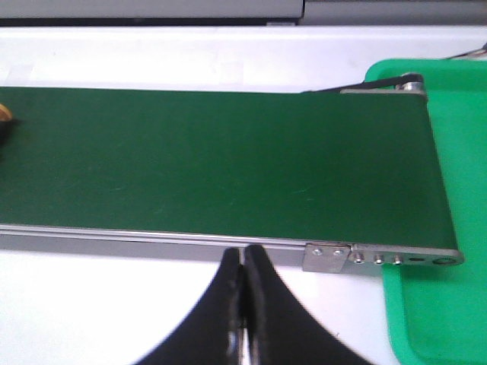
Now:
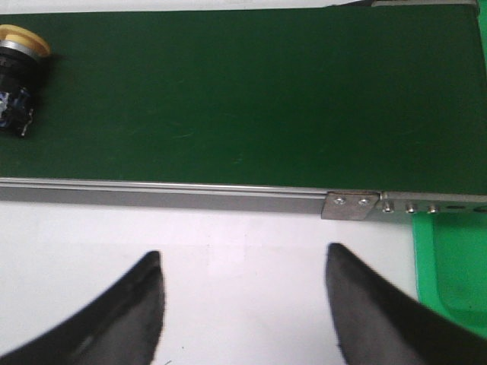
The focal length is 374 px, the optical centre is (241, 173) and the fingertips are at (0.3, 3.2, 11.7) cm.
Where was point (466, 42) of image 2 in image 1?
[418, 124]
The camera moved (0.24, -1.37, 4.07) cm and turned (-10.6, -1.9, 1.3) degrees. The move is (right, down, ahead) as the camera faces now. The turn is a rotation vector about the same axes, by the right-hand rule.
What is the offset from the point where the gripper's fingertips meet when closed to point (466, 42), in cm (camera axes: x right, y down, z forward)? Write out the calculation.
In image 1: (418, 124)
Lens distortion: small
Corrected for the turn = (418, 124) rotated by (10.6, 1.9, -1.3) degrees = (440, 45)
Disparity in x = 440 - 466 = -26 px
Pixels from centre = 440 - 241 = 199 px
Depth = (focal length * move right - pixels from centre * move ahead) / disparity = (374 * 0.24 - 199 * 4.07) / (-26) = (89.76 - 809.93) / (-26) = -720.17 / (-26) = 27.7 cm
Right of the camera ~ 16.5 cm
Down from the camera ~ -9.6 cm
Offset = (right, down, depth) - fingertips = (16.5, -9.6, 27.7) - (0.3, 3.2, 11.7) = (16.2, -12.8, 16.0) cm
Between the fingers? no
